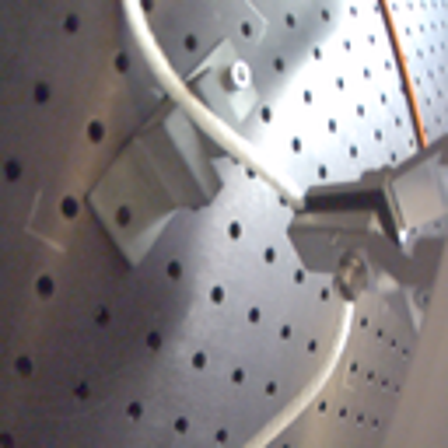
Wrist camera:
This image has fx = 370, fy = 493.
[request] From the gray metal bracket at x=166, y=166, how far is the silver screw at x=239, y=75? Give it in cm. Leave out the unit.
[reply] 5.7
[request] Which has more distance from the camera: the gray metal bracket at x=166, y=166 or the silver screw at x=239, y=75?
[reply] silver screw
